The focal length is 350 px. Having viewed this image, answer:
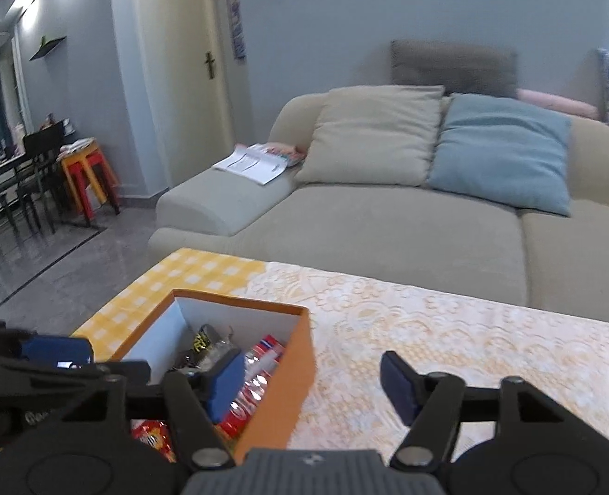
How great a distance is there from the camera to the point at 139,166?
7.258 ft

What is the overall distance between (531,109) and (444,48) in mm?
415

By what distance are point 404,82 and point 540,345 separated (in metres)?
1.08

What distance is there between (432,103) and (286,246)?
0.72 metres

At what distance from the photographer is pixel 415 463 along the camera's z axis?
0.05m

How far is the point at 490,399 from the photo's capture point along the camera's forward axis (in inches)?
3.02

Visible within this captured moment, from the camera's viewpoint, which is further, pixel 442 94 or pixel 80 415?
pixel 442 94

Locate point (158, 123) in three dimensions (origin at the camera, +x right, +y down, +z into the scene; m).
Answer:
(-1.065, -0.918, 2.278)

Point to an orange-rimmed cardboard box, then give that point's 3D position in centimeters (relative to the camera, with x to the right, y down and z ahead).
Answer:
(297, 361), at (-0.8, 13.1, 38.7)

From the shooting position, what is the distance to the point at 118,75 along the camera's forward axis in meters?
1.90

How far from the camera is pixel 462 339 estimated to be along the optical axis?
480 mm

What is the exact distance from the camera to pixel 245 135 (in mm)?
2912

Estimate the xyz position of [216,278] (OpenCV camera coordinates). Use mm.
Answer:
(-183, 63, 707)

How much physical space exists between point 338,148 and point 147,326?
83.3cm

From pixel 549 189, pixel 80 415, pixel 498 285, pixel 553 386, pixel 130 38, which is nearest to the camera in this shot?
pixel 80 415

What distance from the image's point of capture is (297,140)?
135.9 cm

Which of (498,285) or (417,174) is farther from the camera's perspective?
(417,174)

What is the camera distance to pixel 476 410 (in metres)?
0.08
